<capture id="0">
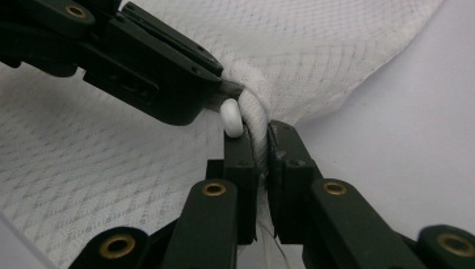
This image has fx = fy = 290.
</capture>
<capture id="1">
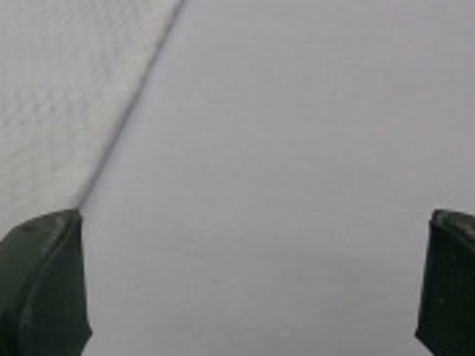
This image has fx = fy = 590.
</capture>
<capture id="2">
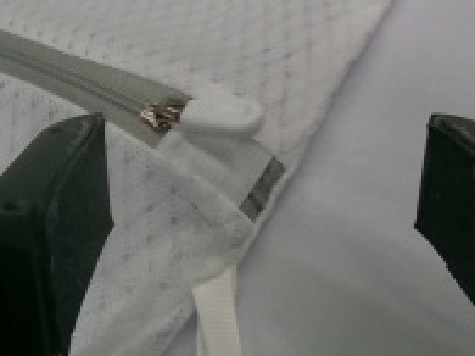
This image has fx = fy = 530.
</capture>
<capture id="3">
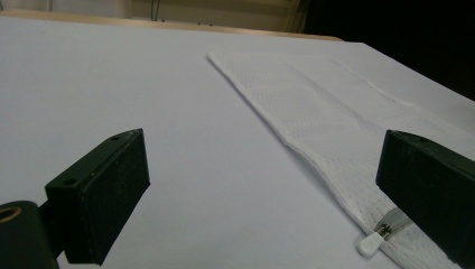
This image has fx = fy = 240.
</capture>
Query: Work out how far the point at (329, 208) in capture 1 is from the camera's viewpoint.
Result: Estimated at 18.0 cm.
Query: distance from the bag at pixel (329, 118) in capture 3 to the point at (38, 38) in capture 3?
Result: Straight line: 39.5 cm.
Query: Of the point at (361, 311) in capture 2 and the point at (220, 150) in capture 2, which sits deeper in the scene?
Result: That's the point at (220, 150) in capture 2.
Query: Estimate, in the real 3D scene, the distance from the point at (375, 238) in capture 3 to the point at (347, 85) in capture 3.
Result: That's roughly 29.6 cm.
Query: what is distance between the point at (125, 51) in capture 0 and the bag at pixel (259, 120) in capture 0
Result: I'd say 5.6 cm.
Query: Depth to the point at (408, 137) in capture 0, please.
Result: It's about 13.9 cm away.
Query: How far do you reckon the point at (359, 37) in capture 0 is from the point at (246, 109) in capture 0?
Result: I'd say 13.0 cm.
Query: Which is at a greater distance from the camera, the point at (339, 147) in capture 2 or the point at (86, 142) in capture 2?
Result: The point at (339, 147) in capture 2 is farther.
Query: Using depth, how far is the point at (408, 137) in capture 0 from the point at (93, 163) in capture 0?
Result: The distance is about 16.5 cm.
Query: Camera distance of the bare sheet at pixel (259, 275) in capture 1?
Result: Depth: 16.4 cm.
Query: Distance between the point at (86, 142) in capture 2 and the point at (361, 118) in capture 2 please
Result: approx 8.4 cm
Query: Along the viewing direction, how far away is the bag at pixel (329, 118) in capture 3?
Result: That's 32.6 cm.
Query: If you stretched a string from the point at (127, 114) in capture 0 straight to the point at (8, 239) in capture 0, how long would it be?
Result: They're about 8.3 cm apart.
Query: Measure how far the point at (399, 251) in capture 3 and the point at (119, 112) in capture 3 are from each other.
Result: Around 27.8 cm.
